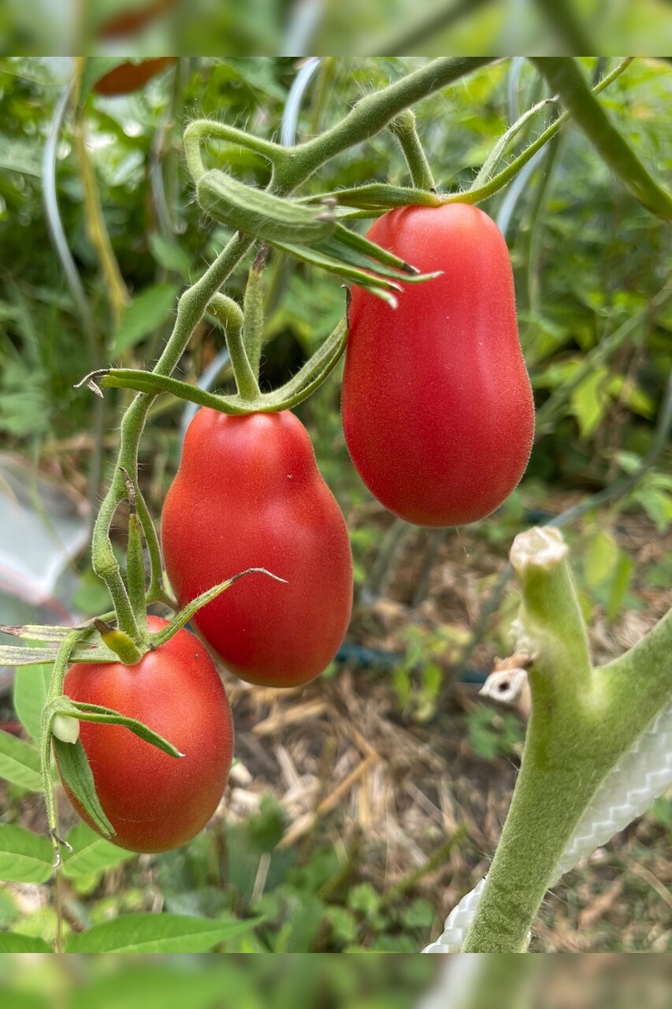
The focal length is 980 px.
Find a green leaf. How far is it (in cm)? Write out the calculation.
Location: (157, 936)
Opposite edges: (68, 943), (254, 927)
Span in pixels = sqrt((254 - 68)**2 + (943 - 927)**2) = 187 px
Physical span ~ 5.9 cm
Distance from the camera = focal length * physical span / span in pixels = 980 * 5.9 / 187 = 30.9 cm
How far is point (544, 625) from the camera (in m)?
0.244
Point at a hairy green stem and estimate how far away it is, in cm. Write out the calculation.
Location: (137, 420)
Opposite edges: (119, 626), (237, 235)
Span in pixels = sqrt((237 - 119)**2 + (626 - 235)**2) = 408 px
Physical span ~ 11.3 cm
Distance from the camera = focal length * physical span / span in pixels = 980 * 11.3 / 408 = 27.1 cm
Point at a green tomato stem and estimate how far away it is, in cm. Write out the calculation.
Location: (370, 117)
Opposite edges: (273, 180), (495, 57)
Span in pixels = sqrt((495 - 273)**2 + (180 - 57)**2) = 254 px
Physical span ~ 6.1 cm
Distance from the camera = focal length * physical span / span in pixels = 980 * 6.1 / 254 = 23.5 cm
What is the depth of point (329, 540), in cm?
31.1
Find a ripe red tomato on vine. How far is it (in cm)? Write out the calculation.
Location: (438, 374)
Opposite edges: (438, 525), (441, 207)
Span in pixels = sqrt((441 - 438)**2 + (525 - 207)**2) = 318 px
Physical span ~ 8.5 cm
Distance from the camera = focal length * physical span / span in pixels = 980 * 8.5 / 318 = 26.2 cm
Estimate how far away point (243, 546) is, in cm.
29.9
